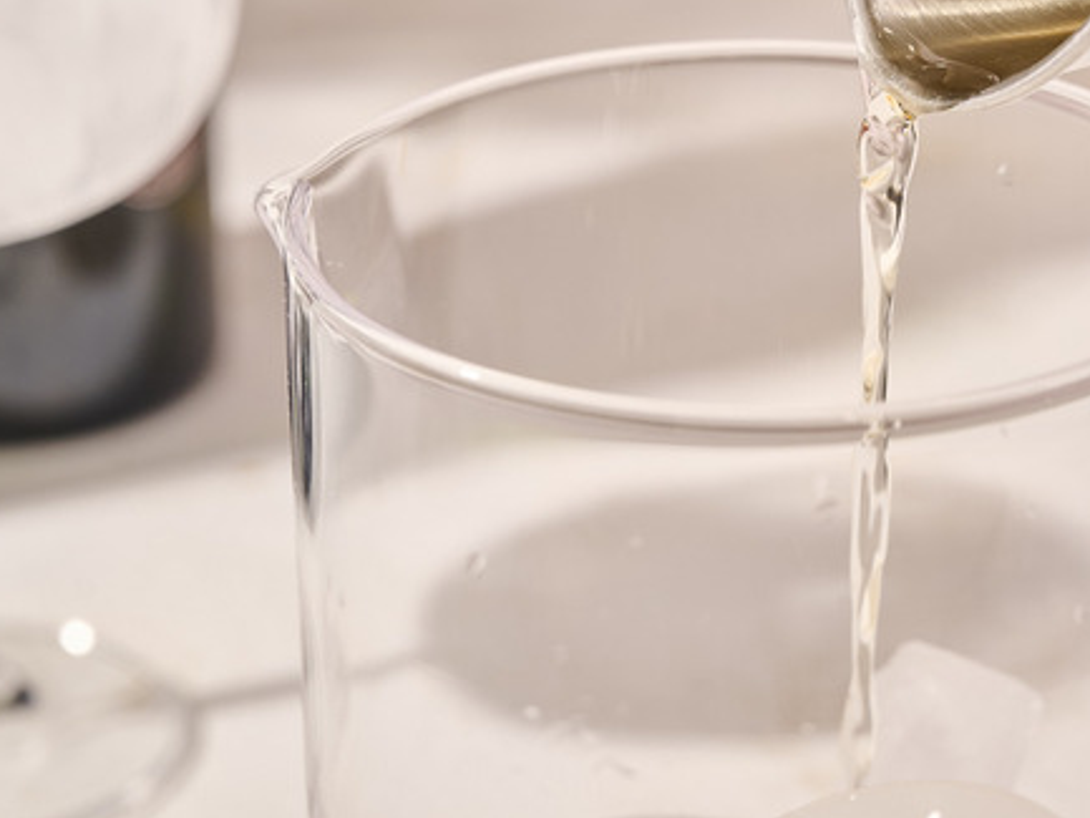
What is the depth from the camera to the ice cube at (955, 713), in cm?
31.4
